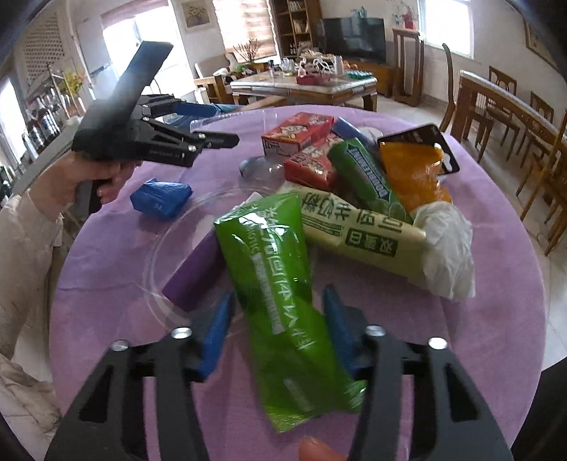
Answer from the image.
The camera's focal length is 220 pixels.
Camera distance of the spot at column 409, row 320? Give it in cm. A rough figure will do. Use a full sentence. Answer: From where the picture was taken, the spot at column 409, row 320 is about 11 centimeters away.
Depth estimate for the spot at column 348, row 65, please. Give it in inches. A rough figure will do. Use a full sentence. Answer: From the viewpoint of this photo, the spot at column 348, row 65 is 62 inches away.
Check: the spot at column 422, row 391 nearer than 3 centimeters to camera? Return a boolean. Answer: False
